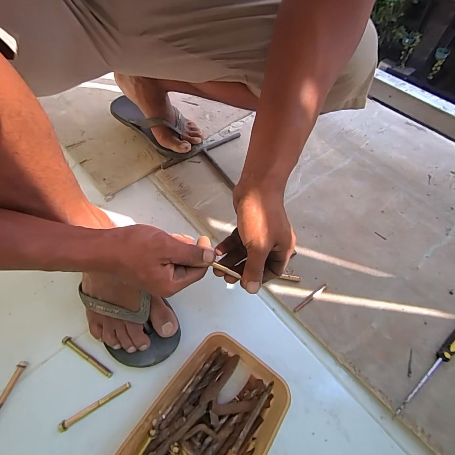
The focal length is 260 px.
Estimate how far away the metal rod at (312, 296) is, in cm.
40.5
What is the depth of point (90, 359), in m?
0.360
